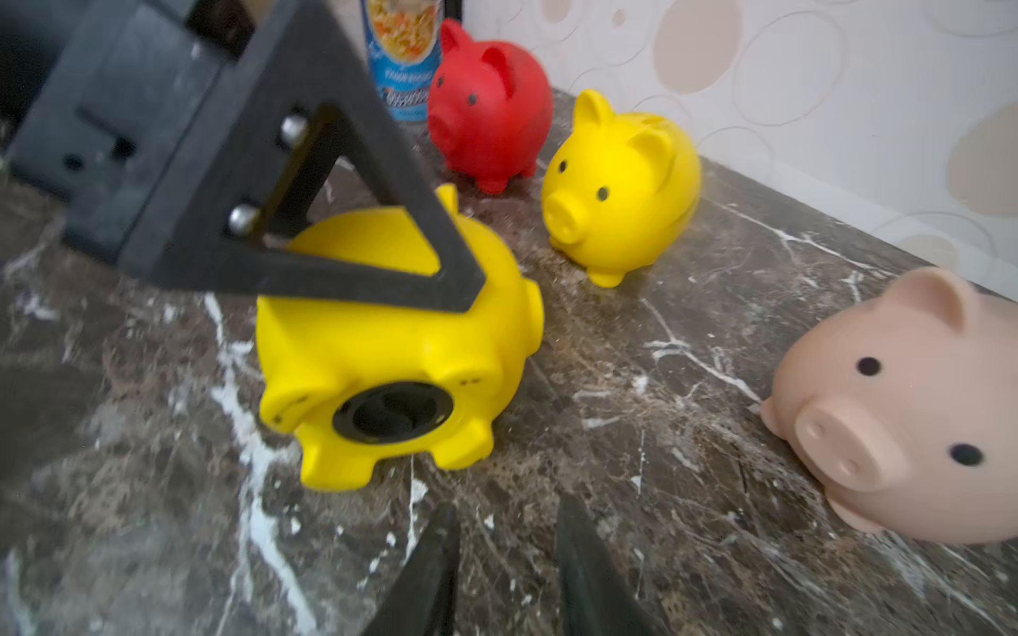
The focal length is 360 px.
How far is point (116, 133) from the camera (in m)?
0.07
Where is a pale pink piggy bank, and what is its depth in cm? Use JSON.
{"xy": [892, 405], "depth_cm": 14.2}
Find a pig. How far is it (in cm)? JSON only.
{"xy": [620, 191], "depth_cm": 21.6}
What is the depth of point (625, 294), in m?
0.28
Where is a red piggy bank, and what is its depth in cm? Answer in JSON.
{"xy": [489, 98], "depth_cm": 27.7}
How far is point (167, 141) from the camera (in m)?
0.07
